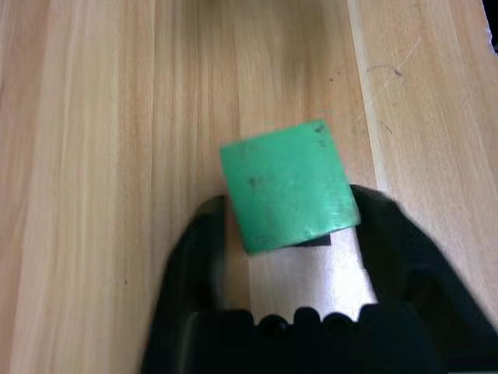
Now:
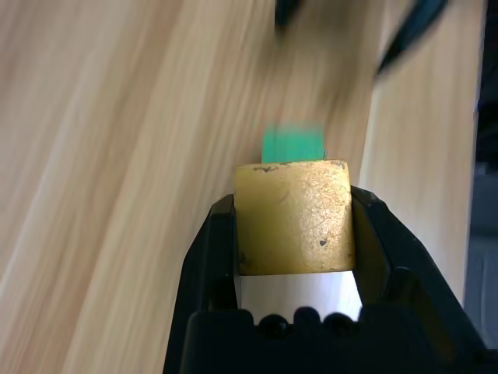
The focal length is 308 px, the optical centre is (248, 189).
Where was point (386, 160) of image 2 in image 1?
[402, 133]
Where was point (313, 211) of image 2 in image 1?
moved
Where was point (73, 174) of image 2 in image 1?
out of view
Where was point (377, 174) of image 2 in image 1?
[396, 157]
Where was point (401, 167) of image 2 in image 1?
[425, 139]
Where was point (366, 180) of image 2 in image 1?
[384, 168]
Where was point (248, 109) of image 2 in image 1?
[189, 109]
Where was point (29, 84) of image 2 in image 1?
out of view
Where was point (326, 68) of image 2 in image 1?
[282, 28]
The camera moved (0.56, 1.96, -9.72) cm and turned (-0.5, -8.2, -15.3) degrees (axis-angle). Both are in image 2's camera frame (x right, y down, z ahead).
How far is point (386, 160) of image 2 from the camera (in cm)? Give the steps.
Match in image 1: (402, 133)
Lens distortion: small
Corrected for the turn = (402, 133) rotated by (0.5, 8.2, 15.3) degrees = (473, 178)
Parallax in x = 473 - 386 = 87 px
Pixels from centre = 473 - 248 = 225 px
Depth = (focal length * move right - pixels from centre * move ahead) / parallax = (308 * 0.56 - 225 * (-9.72)) / 87 = (172.48 - (-2187)) / 87 = 2359.48 / 87 = 27.1 cm
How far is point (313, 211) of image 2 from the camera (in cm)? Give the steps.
Match in image 1: it moved, so can't triangulate
Estimated depth ≈ 10.9 cm
